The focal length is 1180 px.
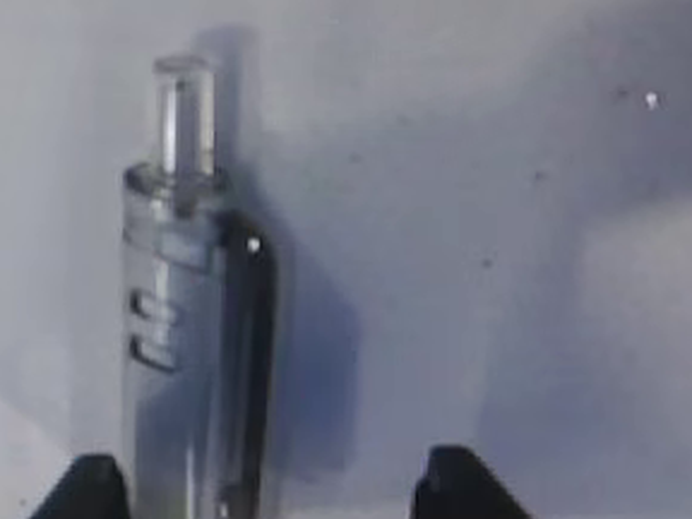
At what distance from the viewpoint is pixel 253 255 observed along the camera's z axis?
0.119 meters

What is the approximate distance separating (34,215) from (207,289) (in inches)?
0.86

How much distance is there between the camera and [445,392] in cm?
13.0

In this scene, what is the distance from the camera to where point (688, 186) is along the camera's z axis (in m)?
0.121

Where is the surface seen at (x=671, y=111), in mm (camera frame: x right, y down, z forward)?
(32, -15, 118)

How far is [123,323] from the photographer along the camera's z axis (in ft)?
0.394

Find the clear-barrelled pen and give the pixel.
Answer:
(183,503)

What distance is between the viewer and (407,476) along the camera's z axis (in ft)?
0.440

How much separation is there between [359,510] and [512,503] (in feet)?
0.114

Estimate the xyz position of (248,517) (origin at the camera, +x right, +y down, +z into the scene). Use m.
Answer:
(-0.011, 0.029, 0.131)

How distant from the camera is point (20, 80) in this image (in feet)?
0.387

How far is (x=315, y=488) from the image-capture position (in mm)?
135

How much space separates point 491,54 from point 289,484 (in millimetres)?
54

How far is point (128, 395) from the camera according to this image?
123 mm

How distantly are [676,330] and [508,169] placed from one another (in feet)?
0.083
